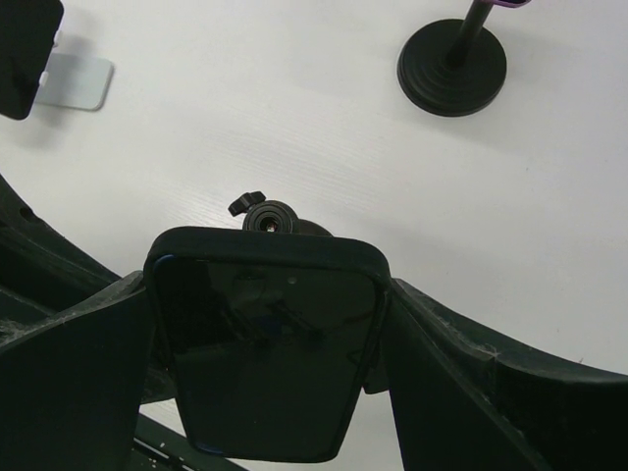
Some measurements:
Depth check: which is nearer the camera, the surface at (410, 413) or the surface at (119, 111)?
The surface at (410, 413)
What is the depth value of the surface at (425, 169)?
17.8 in
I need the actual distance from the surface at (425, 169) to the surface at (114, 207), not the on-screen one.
13.2 in
